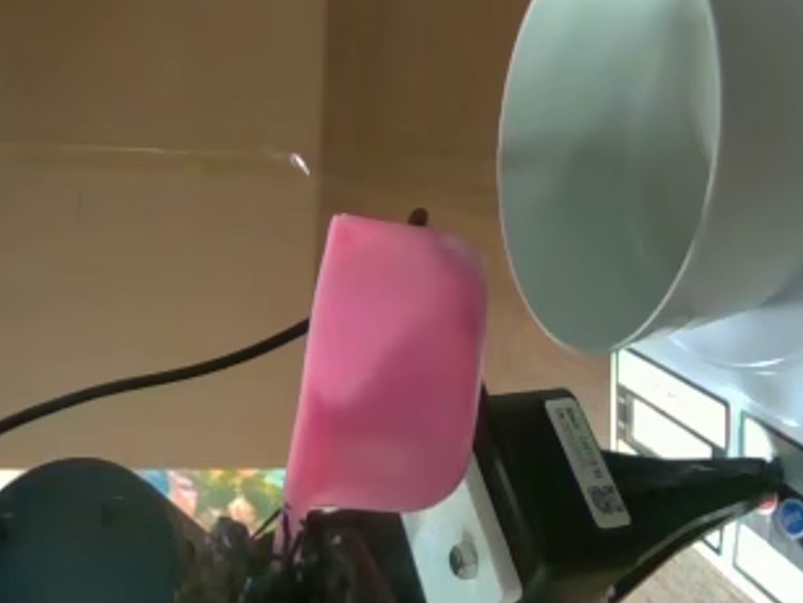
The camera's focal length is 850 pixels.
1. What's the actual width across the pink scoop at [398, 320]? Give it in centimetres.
2
